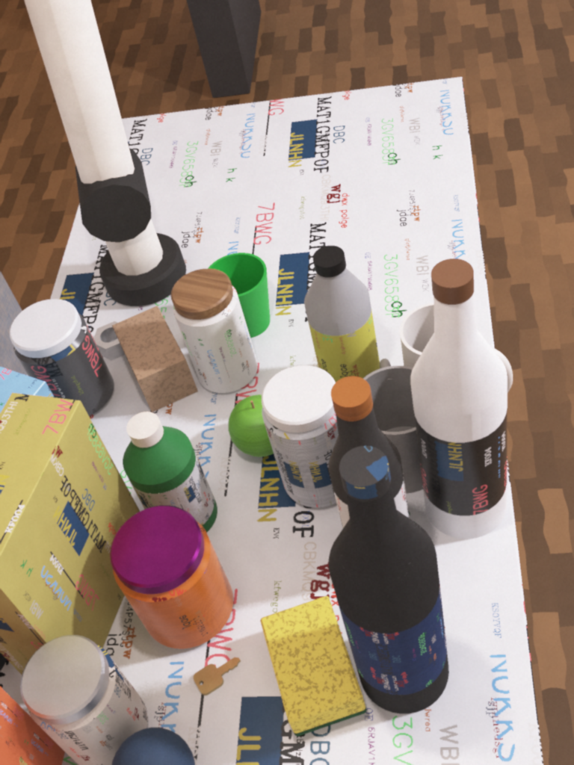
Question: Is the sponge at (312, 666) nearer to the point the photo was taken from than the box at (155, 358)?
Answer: yes

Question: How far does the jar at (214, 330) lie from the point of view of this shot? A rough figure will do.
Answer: 95 centimeters

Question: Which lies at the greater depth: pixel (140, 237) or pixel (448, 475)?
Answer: pixel (140, 237)

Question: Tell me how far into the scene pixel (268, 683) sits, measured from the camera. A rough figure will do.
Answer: 81 centimeters

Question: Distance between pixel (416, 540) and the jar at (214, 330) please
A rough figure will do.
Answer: 39 centimeters

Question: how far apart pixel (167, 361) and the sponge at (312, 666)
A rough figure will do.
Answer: 37 centimeters

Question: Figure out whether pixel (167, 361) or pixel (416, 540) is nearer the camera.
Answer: pixel (416, 540)

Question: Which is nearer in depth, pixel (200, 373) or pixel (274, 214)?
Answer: pixel (200, 373)

